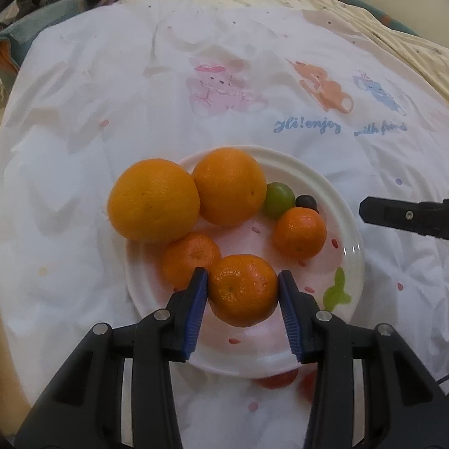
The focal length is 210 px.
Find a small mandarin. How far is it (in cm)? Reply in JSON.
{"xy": [242, 290], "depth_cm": 10.7}
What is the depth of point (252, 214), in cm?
16.8
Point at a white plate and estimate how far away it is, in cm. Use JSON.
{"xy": [353, 249], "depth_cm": 17.2}
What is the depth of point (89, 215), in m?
0.150
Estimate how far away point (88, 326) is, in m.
0.120
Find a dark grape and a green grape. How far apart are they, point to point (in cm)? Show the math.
Dark grape: pixel (306, 202), depth ≈ 18.5 cm
Green grape: pixel (278, 199), depth ≈ 18.0 cm
Difference across the image ≈ 2.7 cm
Depth difference = 18.5 - 18.0 = 0.5 cm
Straight-line distance = √(difference across the image² + depth difference²) = √(2.7² + 0.5²) = 2.7 cm
